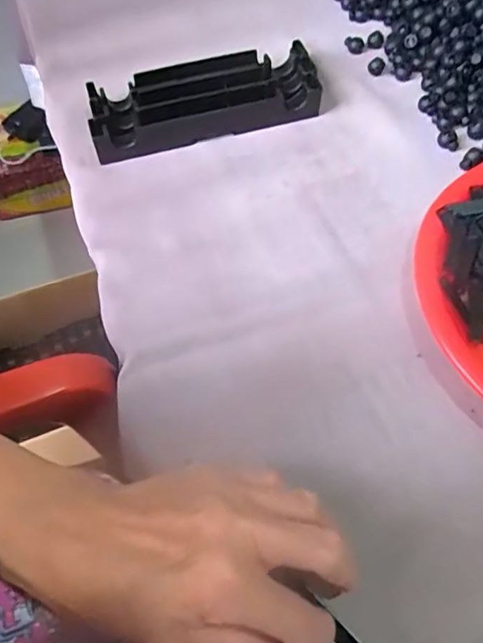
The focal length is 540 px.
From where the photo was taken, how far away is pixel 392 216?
416 mm

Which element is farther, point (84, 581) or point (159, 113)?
point (159, 113)

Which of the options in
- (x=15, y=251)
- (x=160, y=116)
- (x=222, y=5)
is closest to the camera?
(x=160, y=116)

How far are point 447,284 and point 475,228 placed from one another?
0.05 m

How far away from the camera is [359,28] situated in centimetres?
55.4

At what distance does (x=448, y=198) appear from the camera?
15.56 inches

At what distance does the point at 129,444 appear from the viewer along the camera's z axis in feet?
1.11

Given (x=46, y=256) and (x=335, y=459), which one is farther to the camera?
(x=46, y=256)

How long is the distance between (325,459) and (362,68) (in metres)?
0.39

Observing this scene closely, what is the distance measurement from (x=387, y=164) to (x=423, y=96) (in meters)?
0.09

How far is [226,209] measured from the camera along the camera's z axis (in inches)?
16.85

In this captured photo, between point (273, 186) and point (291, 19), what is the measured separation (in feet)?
0.87

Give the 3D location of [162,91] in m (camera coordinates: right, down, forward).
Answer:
(-0.068, -0.196, 0.464)

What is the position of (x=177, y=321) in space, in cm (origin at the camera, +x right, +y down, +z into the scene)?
(-4.4, 0.0, 37.1)

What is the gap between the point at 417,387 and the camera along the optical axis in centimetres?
34.3

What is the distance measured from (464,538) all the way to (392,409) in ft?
0.26

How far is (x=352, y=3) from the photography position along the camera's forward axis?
57.5 cm

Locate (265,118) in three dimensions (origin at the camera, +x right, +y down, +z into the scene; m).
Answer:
(0.021, -0.177, 0.474)

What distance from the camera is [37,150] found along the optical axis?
105.3cm

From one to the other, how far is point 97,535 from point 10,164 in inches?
39.12

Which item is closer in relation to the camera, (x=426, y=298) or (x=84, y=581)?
(x=84, y=581)

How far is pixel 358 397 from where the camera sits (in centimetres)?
33.9

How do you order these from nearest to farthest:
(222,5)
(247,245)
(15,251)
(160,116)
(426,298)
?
(426,298)
(247,245)
(160,116)
(222,5)
(15,251)
